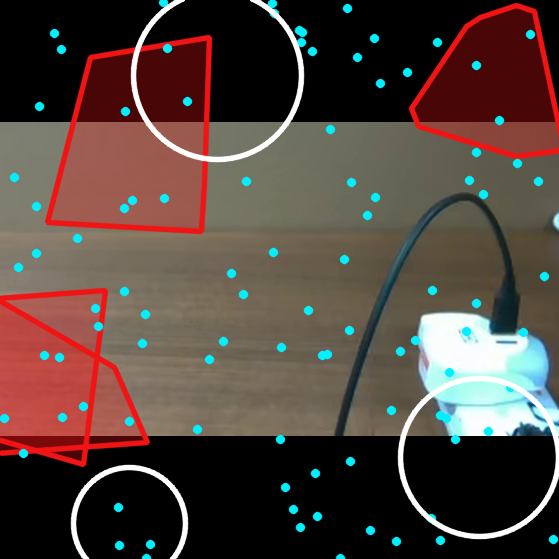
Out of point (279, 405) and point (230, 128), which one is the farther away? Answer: point (230, 128)
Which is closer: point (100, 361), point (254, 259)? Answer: point (100, 361)
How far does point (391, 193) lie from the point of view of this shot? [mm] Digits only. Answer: 619
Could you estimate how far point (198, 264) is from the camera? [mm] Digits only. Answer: 558
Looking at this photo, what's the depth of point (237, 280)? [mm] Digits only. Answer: 529
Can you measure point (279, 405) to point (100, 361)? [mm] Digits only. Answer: 139
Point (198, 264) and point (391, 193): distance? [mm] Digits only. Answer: 223
